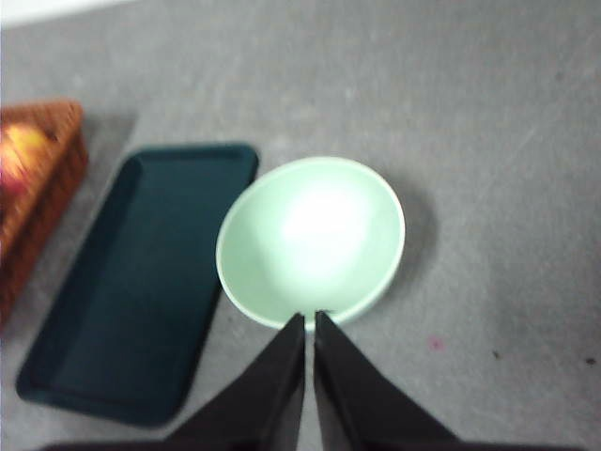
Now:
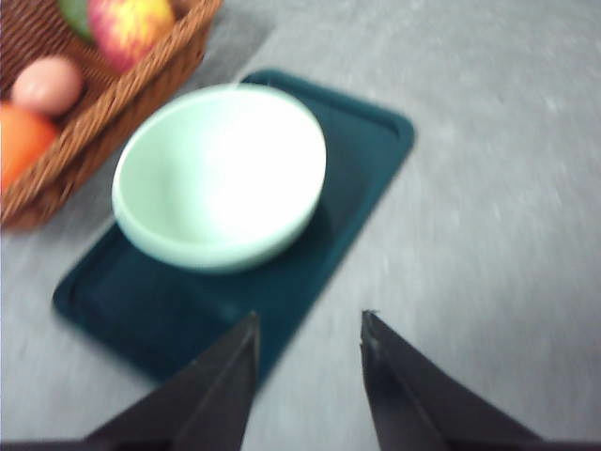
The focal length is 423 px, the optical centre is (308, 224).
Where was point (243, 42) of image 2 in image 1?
[116, 137]
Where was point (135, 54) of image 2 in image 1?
[28, 178]
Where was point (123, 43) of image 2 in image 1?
[16, 175]
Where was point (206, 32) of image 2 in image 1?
[80, 141]
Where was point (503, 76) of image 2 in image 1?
[310, 86]
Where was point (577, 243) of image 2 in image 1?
[387, 183]
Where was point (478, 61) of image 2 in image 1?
[290, 82]
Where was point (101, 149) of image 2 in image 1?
[25, 260]
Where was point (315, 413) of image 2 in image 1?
hidden
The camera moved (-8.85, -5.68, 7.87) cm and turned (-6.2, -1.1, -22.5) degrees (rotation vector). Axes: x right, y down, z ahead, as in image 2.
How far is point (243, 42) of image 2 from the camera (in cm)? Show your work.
In image 1: (116, 137)
Lens distortion: small
Without the rotation = (116, 137) rotated by (6.2, 1.1, 22.5) degrees = (177, 22)
Shift in x = 177 − 243 = -66 px
Pixels from centre = 177 − 308 = -131 px
Depth = (focal length × move right − pixels from centre × move ahead) ÷ shift = (423 × (-8.85) − (-131) × 7.87) ÷ (-66) = (-3743.55 − (-1030.97)) ÷ (-66) = -2712.58 ÷ (-66) = 41.1 cm
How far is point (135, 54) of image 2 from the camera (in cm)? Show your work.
In image 1: (28, 178)
Lens distortion: small
Without the rotation = (28, 178) rotated by (6.2, 1.1, 22.5) degrees = (79, 28)
Shift in x = 79 − 135 = -56 px
Pixels from centre = 79 − 308 = -229 px
Depth = (focal length × move right − pixels from centre × move ahead) ÷ shift = (423 × (-8.85) − (-229) × 7.87) ÷ (-56) = (-3743.55 − (-1802.23)) ÷ (-56) = -1941.32 ÷ (-56) = 34.7 cm
